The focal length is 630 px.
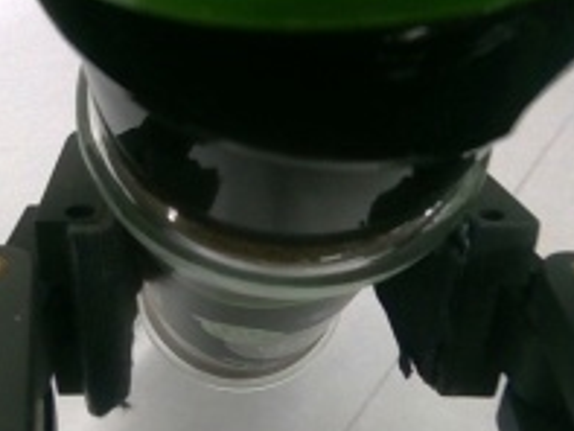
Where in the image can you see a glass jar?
[281, 231]

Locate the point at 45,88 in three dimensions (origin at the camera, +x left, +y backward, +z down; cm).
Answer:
(7.4, -18.8, -3.9)

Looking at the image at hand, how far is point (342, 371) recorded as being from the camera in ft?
0.557

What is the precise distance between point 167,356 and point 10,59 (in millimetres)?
106

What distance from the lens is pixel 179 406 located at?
157 millimetres

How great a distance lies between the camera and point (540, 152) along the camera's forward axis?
21.2 centimetres

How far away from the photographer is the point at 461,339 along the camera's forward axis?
0.290 ft

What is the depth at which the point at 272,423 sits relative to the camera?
160 millimetres

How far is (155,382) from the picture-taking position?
6.25 inches

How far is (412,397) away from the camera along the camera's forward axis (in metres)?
0.171

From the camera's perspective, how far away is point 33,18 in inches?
7.77

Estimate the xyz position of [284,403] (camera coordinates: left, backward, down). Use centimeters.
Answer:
(0.1, -16.3, 4.9)
